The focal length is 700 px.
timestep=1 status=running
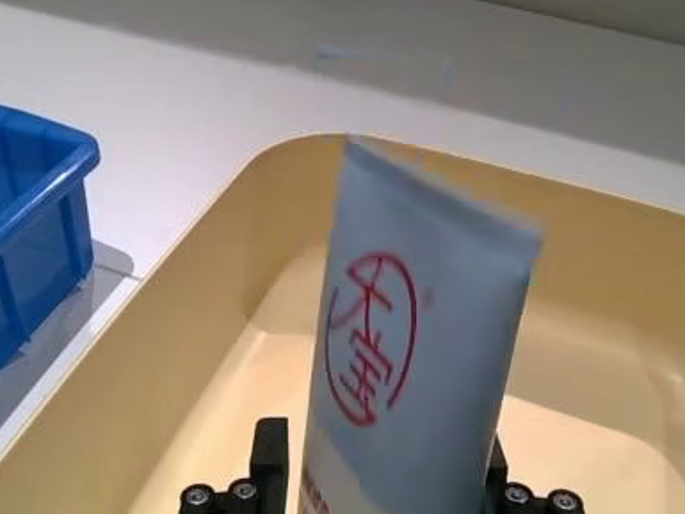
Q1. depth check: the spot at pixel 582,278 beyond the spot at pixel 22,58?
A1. Nope

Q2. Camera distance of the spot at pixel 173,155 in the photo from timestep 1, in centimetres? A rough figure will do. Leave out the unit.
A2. 46

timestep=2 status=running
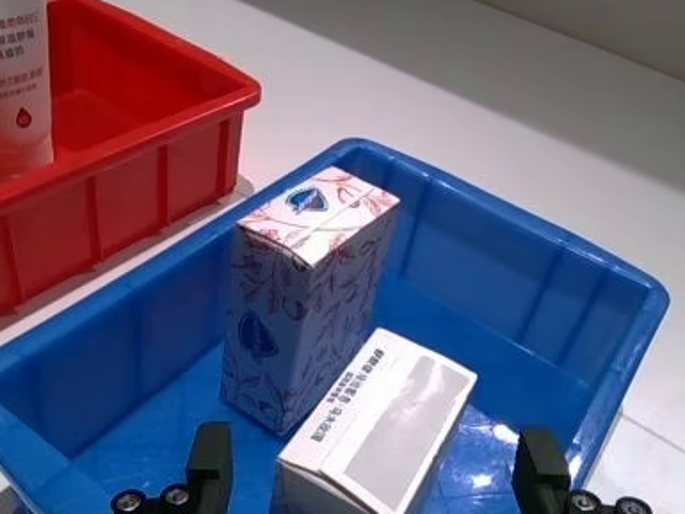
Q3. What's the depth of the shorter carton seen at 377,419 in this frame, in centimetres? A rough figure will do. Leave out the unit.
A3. 21

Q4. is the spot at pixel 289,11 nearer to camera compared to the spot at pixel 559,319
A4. Nope

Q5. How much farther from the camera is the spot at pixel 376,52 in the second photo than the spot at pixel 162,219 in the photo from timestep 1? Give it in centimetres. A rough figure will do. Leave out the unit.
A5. 23

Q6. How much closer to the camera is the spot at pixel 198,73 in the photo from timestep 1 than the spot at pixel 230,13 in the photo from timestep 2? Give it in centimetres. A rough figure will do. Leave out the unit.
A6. 14

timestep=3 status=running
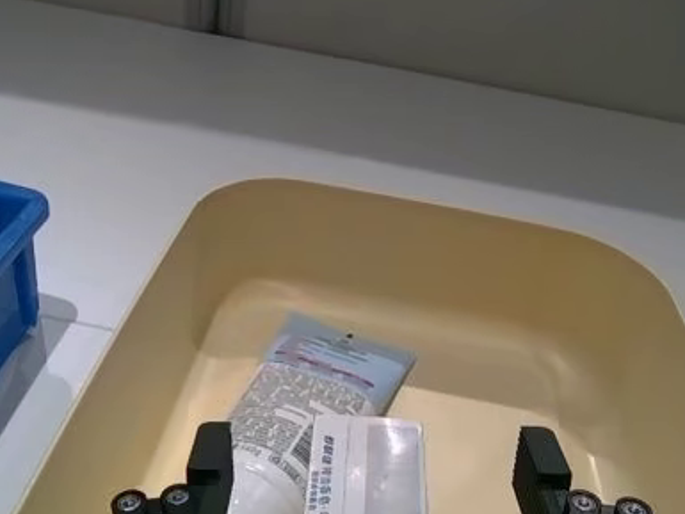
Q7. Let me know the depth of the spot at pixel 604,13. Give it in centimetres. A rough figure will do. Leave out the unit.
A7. 72

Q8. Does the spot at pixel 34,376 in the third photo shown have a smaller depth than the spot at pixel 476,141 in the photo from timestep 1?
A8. Yep

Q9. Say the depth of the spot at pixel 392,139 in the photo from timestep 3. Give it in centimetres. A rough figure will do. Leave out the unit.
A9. 62

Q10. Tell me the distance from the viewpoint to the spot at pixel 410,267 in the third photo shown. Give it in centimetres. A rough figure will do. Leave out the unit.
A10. 40

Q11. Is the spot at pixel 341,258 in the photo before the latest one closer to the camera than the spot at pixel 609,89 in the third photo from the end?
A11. Yep

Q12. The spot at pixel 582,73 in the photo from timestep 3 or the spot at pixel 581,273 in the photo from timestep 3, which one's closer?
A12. spot at pixel 581,273 in the photo from timestep 3

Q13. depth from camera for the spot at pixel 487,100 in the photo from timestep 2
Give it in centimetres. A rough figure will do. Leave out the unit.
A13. 61

